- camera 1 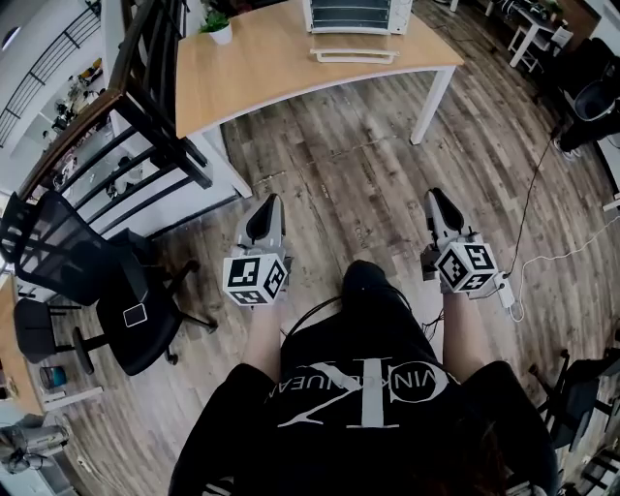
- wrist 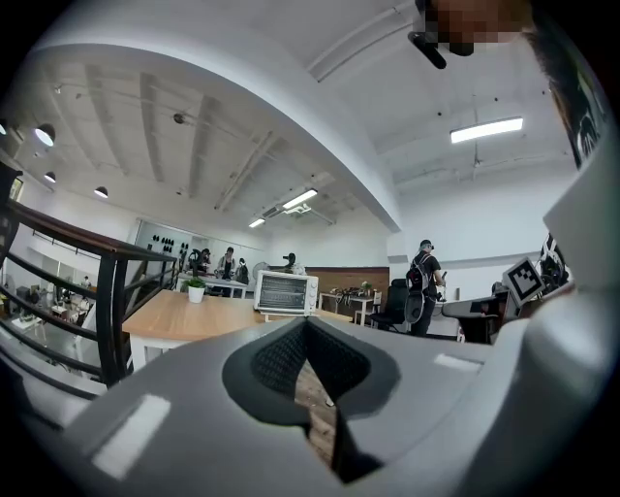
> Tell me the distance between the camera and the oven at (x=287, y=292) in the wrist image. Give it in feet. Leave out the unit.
3.2
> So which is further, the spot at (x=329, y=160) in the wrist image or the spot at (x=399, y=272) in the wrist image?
spot at (x=399, y=272) in the wrist image
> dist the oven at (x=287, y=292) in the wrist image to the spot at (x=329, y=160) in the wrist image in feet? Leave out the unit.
4.2
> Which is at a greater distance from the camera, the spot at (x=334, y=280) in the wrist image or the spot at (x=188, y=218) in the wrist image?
spot at (x=188, y=218) in the wrist image
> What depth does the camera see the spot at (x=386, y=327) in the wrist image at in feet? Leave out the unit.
8.2
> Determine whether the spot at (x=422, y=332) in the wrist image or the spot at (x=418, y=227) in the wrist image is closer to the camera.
spot at (x=422, y=332) in the wrist image
